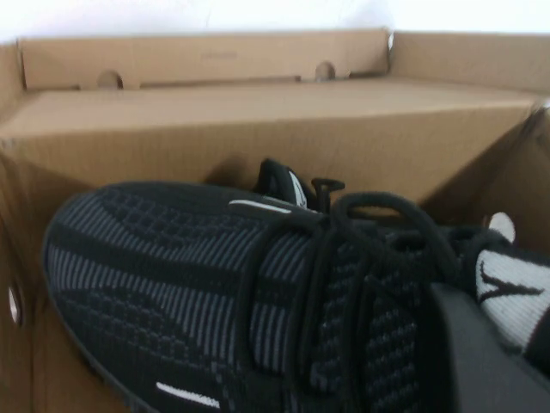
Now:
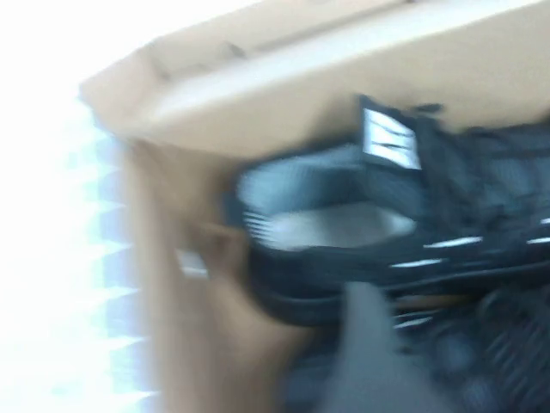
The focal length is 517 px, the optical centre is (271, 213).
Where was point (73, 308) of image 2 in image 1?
out of view
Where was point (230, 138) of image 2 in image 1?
[90, 155]
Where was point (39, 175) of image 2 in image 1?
out of view
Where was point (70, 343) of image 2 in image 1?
out of view
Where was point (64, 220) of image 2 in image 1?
out of view
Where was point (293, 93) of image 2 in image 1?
[176, 124]
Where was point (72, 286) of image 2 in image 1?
out of view
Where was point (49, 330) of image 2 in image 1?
out of view
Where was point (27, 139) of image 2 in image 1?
out of view
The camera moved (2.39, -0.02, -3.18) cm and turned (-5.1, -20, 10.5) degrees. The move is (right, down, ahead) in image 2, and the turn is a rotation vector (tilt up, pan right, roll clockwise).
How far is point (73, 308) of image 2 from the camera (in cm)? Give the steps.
In image 1: out of view, so can't triangulate
Depth by eye ~ 41.3 cm
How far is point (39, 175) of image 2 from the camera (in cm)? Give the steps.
In image 1: out of view, so can't triangulate
Depth by eye ~ 49.3 cm
